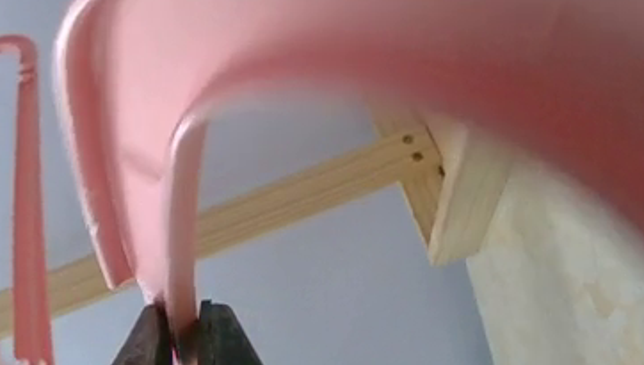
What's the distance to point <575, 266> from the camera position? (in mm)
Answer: Estimated at 573mm.
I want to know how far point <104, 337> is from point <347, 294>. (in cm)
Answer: The distance is about 29.0cm.
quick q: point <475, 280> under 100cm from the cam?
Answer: Yep.
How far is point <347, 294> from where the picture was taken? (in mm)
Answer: Roughly 916mm from the viewpoint.
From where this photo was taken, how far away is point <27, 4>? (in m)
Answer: It's 0.807m away.
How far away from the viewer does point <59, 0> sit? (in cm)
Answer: The camera is 81.2cm from point <59, 0>.
